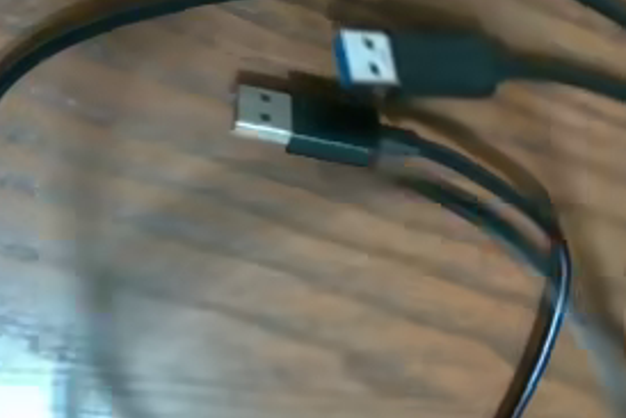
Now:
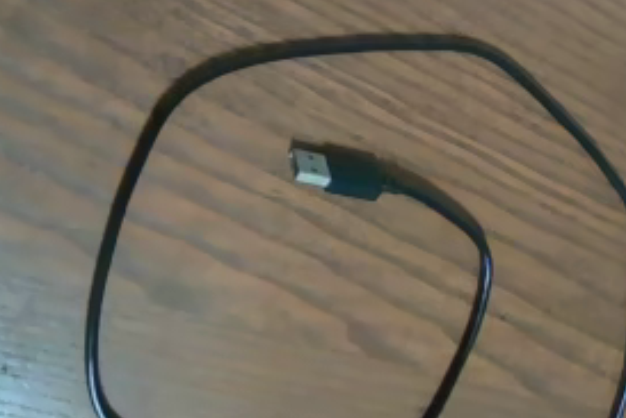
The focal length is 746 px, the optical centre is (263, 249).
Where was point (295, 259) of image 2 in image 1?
[248, 274]
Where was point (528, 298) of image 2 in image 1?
[625, 290]
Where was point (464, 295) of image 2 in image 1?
[523, 298]
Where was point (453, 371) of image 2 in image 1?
[510, 402]
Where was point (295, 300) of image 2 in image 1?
[256, 331]
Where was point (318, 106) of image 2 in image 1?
[254, 41]
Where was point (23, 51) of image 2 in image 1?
out of view
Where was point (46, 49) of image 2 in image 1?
out of view
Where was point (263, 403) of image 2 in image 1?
out of view
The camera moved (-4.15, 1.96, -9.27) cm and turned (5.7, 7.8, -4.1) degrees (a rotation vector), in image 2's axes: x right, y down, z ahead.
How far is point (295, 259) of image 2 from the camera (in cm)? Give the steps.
Same point in image 1: (248, 274)
Lens distortion: small
With the camera's turn undone = (248, 274) rotated by (-5.7, -7.8, 4.1) degrees = (140, 345)
Parallax in x = 140 − 295 = -155 px
Pixels from centre = 140 − 263 = -123 px
Depth = (focal length × move right − pixels from centre × move ahead) / parallax = (746 × (-4.15) − (-123) × (-9.27)) / (-155) = (-3095.9 − 1140.21) / (-155) = -4236.11 / (-155) = 27.3 cm
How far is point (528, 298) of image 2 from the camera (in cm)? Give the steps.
Same point in image 1: (625, 290)
Lens distortion: small
With the camera's turn undone = (625, 290) rotated by (-5.7, -7.8, 4.1) degrees = (504, 382)
Parallax in y = 382 − 298 = 84 px
Pixels from centre = 382 − 249 = 133 px
Depth = (focal length × move down − pixels from centre × move ahead) / parallax = (746 × 1.96 − 133 × (-9.27)) / 84 = (1462.16 − (-1232.91)) / 84 = 2695.07 / 84 = 32.1 cm
